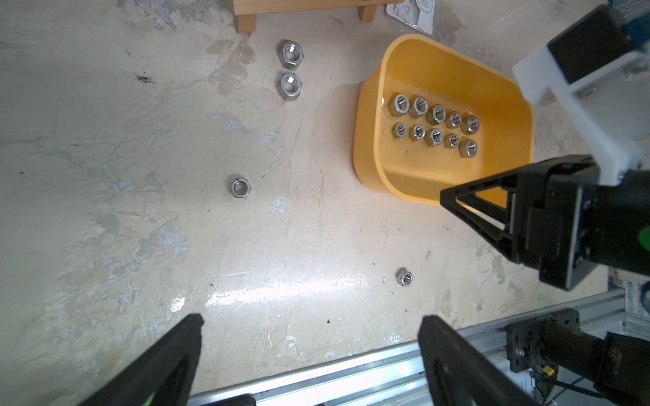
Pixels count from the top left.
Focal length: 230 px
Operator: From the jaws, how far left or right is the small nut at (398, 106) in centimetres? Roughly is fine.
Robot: right by 11
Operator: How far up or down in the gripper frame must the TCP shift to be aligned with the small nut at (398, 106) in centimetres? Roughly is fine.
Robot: up by 5
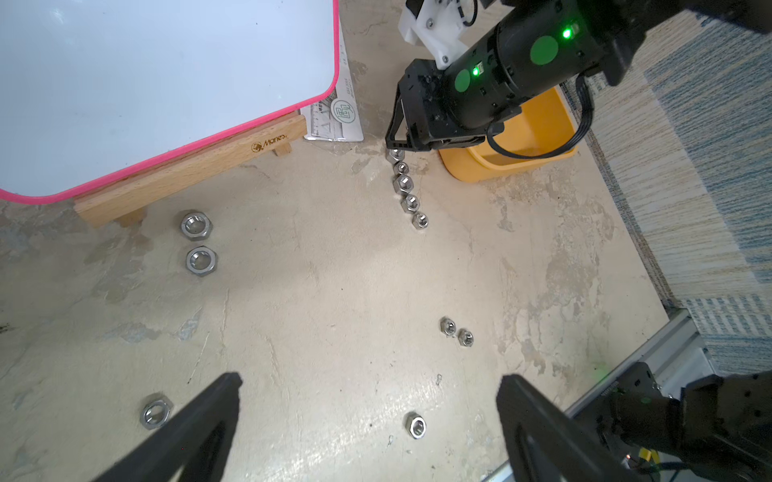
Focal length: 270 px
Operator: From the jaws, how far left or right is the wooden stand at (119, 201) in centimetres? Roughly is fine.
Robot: left by 19
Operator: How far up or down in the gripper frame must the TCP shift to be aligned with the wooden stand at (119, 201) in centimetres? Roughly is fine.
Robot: up by 2
